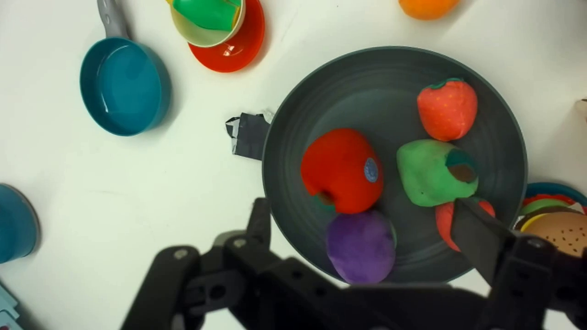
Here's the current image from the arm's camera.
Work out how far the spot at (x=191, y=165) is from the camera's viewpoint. 426 mm
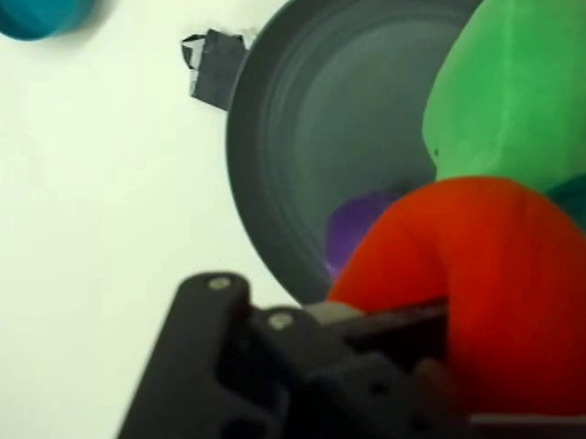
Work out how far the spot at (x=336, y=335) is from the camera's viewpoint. 116 mm
